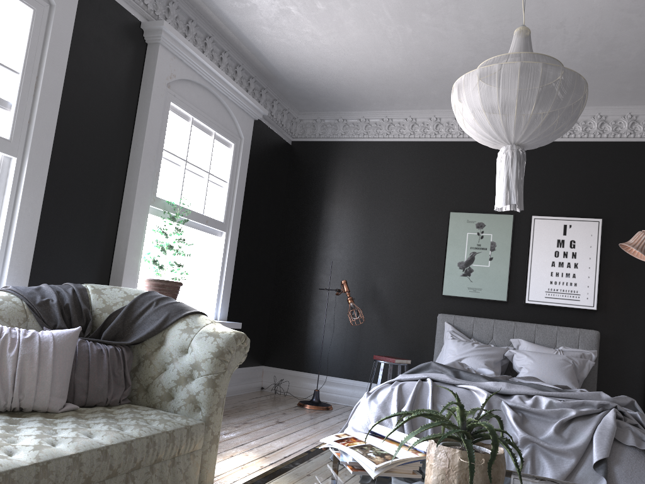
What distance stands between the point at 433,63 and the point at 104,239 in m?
3.80

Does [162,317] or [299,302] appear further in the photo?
[299,302]

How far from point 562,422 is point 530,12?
11.2ft

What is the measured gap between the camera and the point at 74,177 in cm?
433

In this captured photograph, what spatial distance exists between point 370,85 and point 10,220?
4403mm

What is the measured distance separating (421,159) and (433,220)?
2.78ft

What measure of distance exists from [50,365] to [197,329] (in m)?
0.89

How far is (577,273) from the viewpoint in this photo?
644cm

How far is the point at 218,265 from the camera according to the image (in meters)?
6.26

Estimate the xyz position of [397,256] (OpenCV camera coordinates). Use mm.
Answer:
(969, 47, 7251)

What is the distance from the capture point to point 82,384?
3.09m

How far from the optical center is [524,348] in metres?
6.29

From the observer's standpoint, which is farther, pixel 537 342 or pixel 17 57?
pixel 537 342

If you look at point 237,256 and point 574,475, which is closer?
point 574,475

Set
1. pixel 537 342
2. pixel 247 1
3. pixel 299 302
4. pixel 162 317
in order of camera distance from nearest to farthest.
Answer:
pixel 162 317 < pixel 247 1 < pixel 537 342 < pixel 299 302

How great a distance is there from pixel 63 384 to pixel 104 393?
29 cm

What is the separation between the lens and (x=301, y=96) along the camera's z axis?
24.0 ft

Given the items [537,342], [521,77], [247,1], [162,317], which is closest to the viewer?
[521,77]

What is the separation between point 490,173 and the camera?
6.99m

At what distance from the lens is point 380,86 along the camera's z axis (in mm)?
6732

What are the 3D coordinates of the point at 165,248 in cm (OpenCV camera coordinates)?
(-145, -4, 517)

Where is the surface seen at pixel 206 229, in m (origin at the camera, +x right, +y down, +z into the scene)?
(-1.25, -0.26, 6.02)

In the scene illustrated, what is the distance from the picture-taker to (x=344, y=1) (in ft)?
16.4
